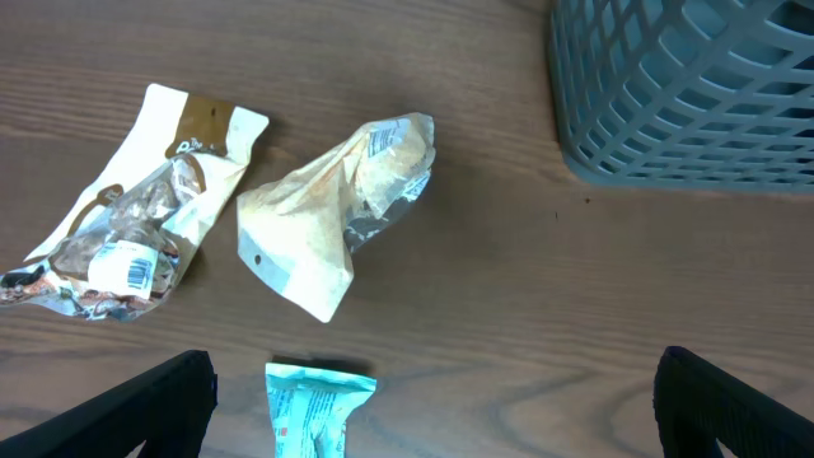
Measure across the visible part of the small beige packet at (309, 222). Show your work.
Actual size ≈ 17.0 cm
Opposite edges: (265, 284), (382, 121)
Size in the image = √((382 - 265)² + (284 - 121)²) = 201 px
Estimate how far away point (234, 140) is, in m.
0.346
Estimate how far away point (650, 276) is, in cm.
38.9
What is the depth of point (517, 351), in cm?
35.6
